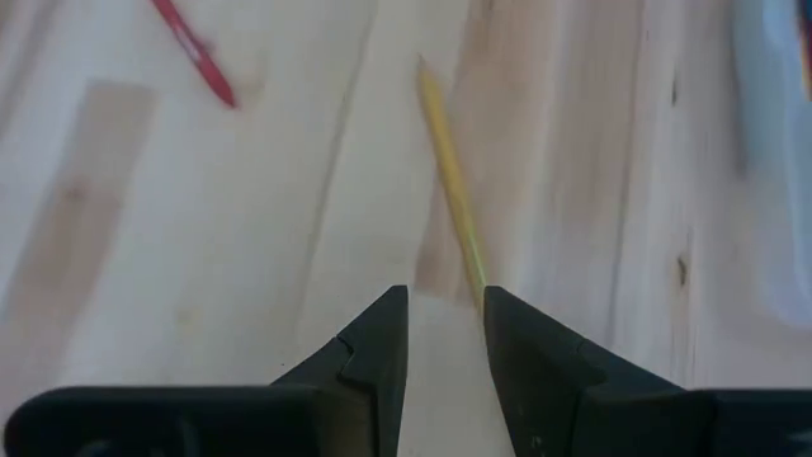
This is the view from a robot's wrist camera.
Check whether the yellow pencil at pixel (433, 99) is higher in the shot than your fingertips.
Yes.
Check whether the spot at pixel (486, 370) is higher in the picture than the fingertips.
No.
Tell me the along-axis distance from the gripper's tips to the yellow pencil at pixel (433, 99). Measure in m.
Estimated 0.096 metres.
